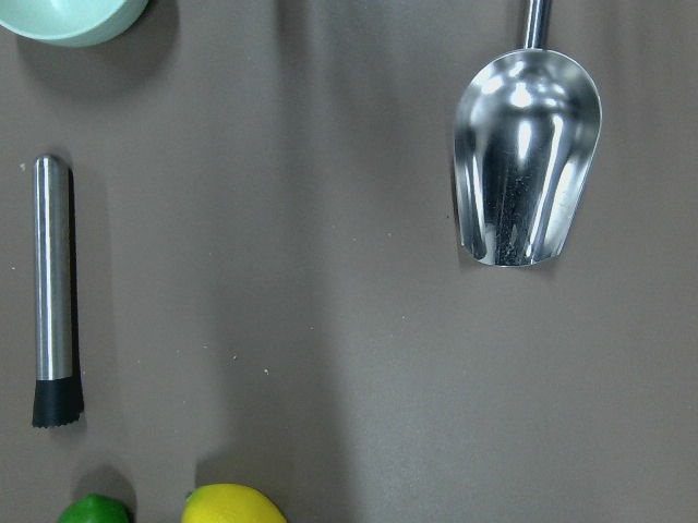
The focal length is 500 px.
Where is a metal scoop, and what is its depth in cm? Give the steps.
Position in the image: (529, 163)
Edge pixels: (453, 129), (599, 137)
Size in the image = √((599 − 453)² + (137 − 129)²) = 146 px
Real size ≈ 9.6 cm
Distance = focal length × real size / size in the image = 500 × 9.6 / 146 = 32.9 cm
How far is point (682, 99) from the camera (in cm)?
36.3
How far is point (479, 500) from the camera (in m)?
0.376
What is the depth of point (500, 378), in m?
0.375
